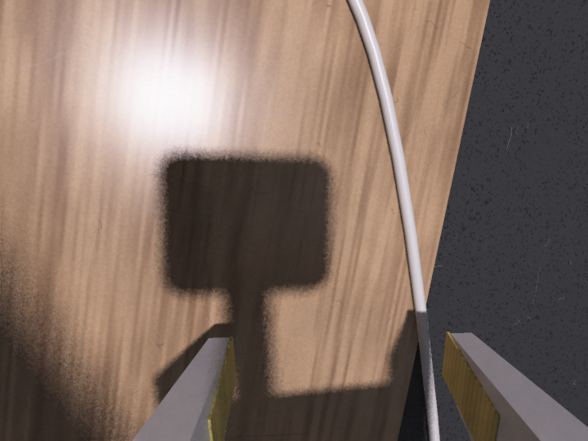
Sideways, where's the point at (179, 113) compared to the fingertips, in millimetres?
Left by 48 mm.
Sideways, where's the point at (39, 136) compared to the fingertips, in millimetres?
Left by 86 mm.
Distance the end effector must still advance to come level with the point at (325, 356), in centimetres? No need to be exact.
2 cm.
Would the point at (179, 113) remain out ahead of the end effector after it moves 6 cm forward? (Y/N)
N.
